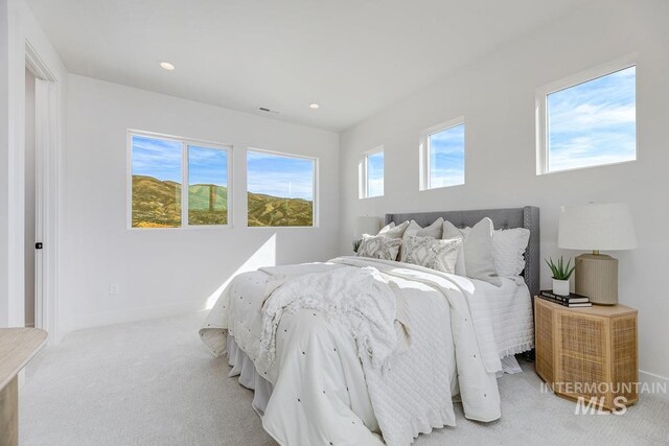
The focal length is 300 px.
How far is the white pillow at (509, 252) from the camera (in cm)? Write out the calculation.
Opposite edges: (511, 228), (511, 278)
True size ≈ 38.7 cm
Size in pixels = 278 − 228 = 50 px
Depth = focal length × true size ÷ size in pixels = 300 × 38.7 ÷ 50 = 232.2 cm
